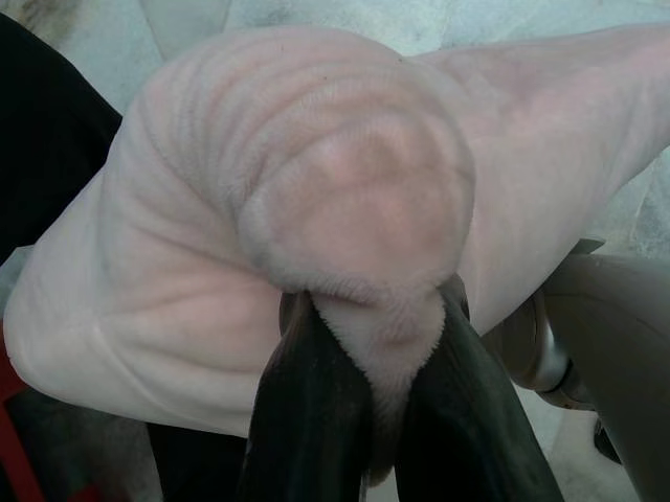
| 3D distance between the pale pink pillow near (314, 189) and pixel (146, 235) (cm) | 8.2 |
